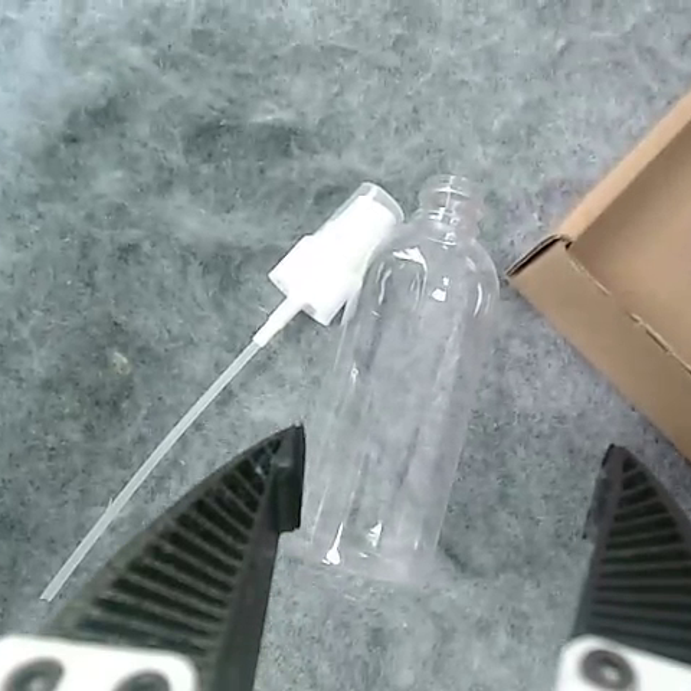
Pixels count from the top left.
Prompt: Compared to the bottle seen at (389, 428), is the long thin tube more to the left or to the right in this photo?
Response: left

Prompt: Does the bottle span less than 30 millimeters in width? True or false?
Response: false

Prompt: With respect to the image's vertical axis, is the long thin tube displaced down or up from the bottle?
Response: down

